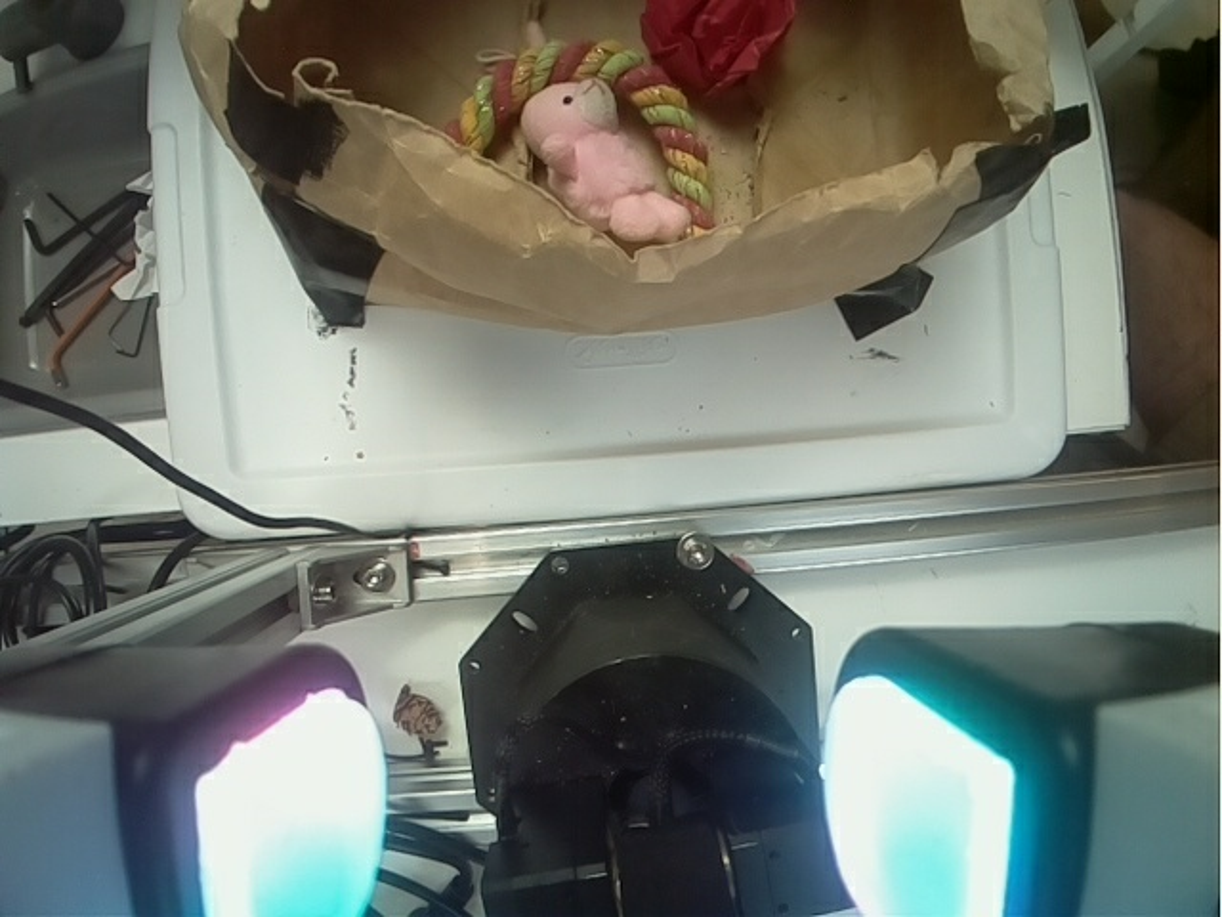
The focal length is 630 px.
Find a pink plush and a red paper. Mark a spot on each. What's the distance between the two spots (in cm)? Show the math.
Pink plush: at (600, 167), depth ≈ 24.1 cm
Red paper: at (711, 42), depth ≈ 24.4 cm
Offset across the image ≈ 7.0 cm
Depth offset = 24.4 - 24.1 = 0.3 cm
Total distance = √(offset across the image² + depth offset²) = √(7.0² + 0.3²) = 7.0 cm
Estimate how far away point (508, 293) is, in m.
0.18
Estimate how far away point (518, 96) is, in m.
0.25
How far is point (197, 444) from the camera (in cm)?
27.6
